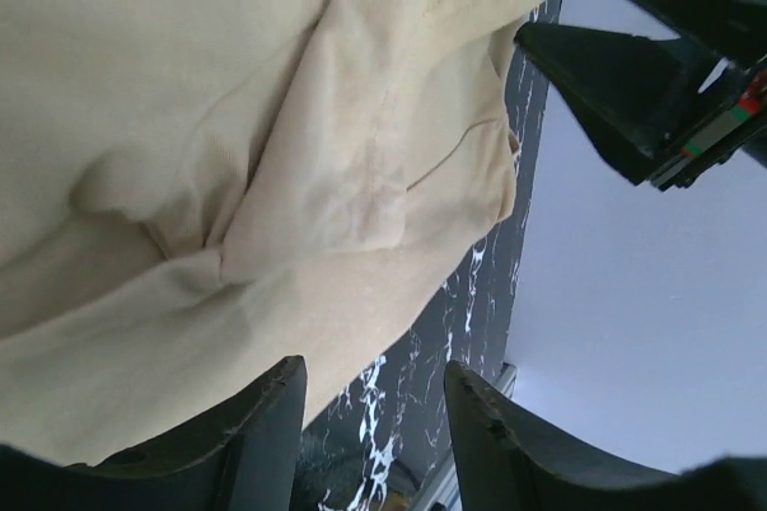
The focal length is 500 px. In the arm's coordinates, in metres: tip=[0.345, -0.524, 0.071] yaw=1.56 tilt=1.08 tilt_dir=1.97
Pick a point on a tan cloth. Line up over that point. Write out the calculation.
Tan cloth: at (221, 187)
Going straight down, the gripper lands at: (271, 336)
Offset right in the picture ≈ -0.013 m
Offset up in the picture ≈ 0.053 m
Picture right, in the arm's axes = (cos(yaw), sin(yaw)) = (cos(1.56), sin(1.56)) = (0.011, 1.000)
Picture up, in the arm's axes = (-sin(yaw), cos(yaw)) = (-1.000, 0.011)
Move = offset right × picture right + offset up × picture up = -0.013 × (0.011, 1.000) + 0.053 × (-1.000, 0.011) = (-0.053, -0.012) m
New position = tip + move = (0.345, -0.524) + (-0.053, -0.012) = (0.292, -0.536) m
Length of the move = √((-0.053)² + (-0.012)²) = 0.054 m
Lined up to begin with (within 0.02 m)? 0.054 ≥ 0.02, so no
